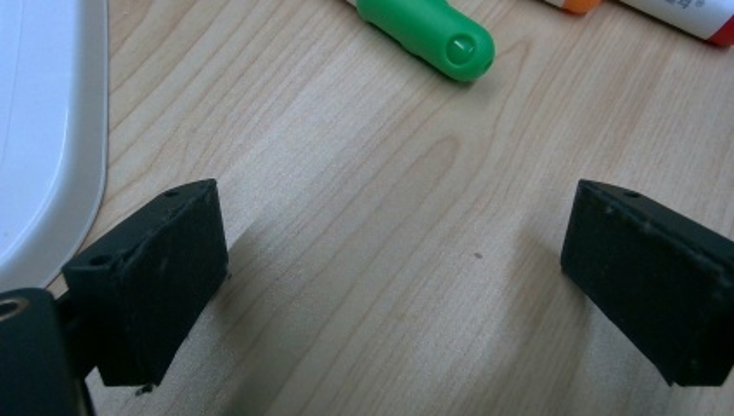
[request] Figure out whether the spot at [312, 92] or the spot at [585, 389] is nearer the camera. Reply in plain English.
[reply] Looking at the spot at [585, 389] and the spot at [312, 92], what sits nearer the lens is the spot at [585, 389].
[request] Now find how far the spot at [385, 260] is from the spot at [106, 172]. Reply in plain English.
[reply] The spot at [385, 260] lies at a distance from the spot at [106, 172] of about 3.3 inches.
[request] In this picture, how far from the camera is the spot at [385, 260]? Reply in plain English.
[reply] The distance from the camera to the spot at [385, 260] is 3.8 inches.
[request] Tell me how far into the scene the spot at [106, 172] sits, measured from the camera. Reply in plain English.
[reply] The spot at [106, 172] is at a depth of 4.2 inches.
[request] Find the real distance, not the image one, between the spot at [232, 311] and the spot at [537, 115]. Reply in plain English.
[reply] A straight line from the spot at [232, 311] to the spot at [537, 115] would be 4.1 inches long.
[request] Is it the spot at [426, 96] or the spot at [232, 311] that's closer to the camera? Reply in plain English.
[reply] Of the spot at [426, 96] and the spot at [232, 311], the lower depth value goes to the spot at [232, 311].
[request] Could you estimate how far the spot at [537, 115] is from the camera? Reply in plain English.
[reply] The image puts the spot at [537, 115] at a depth of 4.5 inches.
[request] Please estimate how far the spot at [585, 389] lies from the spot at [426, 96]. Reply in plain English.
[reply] The direct distance between the spot at [585, 389] and the spot at [426, 96] works out to 3.5 inches.
